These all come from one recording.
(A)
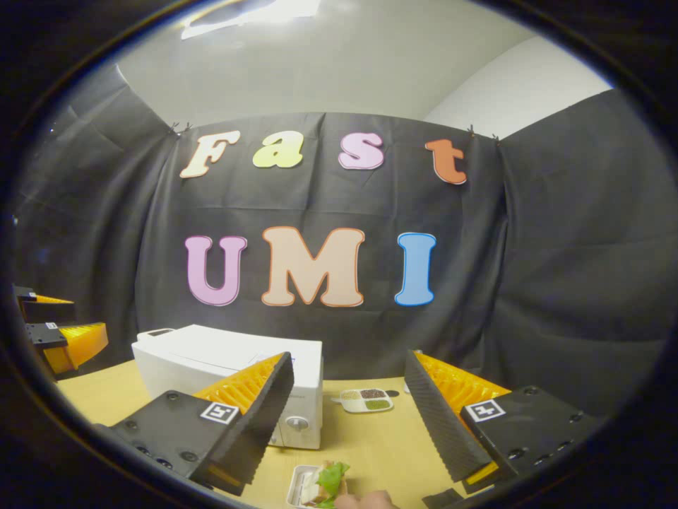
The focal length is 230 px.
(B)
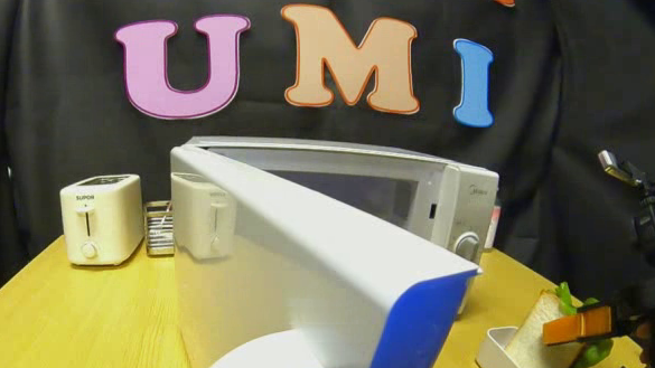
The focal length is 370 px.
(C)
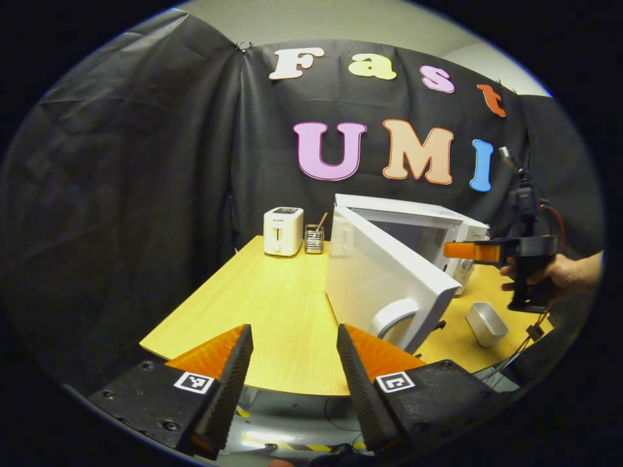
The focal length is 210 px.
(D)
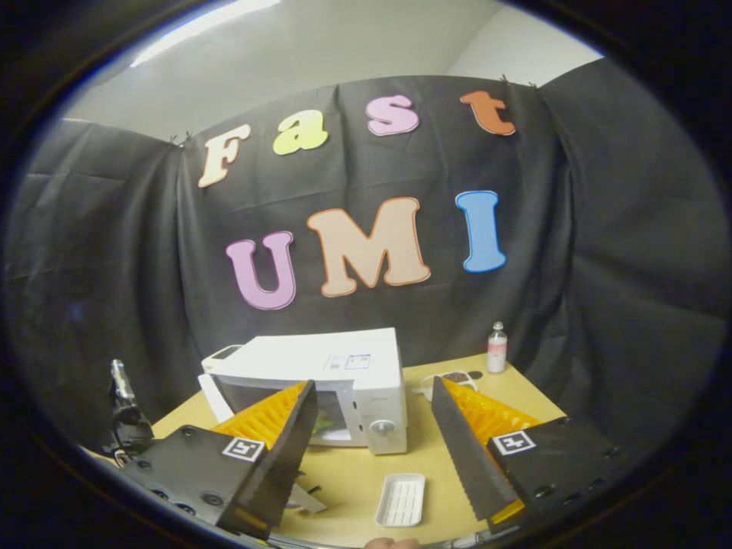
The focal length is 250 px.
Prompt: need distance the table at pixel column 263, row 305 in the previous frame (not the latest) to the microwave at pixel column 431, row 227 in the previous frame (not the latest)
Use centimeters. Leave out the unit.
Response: 46.7

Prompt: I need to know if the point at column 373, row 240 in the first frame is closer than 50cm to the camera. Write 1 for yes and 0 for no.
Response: 0

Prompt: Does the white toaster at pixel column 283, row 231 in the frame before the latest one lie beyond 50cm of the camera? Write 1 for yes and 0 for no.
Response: 1

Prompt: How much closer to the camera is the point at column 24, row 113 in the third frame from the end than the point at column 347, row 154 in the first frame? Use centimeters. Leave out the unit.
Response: 28.9

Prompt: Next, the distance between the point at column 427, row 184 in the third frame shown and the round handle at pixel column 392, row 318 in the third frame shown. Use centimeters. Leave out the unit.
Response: 84.4

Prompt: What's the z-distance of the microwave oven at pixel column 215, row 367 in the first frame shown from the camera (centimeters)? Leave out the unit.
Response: 35.1

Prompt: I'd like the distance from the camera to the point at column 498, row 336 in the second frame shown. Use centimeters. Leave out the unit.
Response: 39.1

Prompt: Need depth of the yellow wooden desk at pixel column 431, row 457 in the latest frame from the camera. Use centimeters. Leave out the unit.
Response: 36.9

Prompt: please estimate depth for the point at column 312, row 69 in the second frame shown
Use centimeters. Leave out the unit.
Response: 81.9

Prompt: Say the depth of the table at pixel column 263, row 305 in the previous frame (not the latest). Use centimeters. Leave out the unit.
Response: 42.3

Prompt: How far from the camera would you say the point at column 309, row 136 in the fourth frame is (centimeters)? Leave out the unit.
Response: 78.4

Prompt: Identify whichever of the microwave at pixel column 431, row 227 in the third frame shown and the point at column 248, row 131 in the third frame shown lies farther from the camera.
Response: point at column 248, row 131 in the third frame shown

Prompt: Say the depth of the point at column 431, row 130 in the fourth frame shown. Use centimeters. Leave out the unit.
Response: 73.6

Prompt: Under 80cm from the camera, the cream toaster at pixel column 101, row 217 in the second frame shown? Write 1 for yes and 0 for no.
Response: 1

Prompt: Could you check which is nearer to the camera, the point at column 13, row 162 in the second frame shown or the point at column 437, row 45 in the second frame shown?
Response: point at column 13, row 162 in the second frame shown

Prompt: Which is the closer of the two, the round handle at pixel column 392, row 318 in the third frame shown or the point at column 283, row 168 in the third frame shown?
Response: round handle at pixel column 392, row 318 in the third frame shown

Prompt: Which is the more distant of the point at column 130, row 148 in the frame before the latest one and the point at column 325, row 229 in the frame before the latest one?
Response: point at column 325, row 229 in the frame before the latest one

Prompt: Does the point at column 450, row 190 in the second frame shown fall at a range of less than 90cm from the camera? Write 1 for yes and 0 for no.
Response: 1

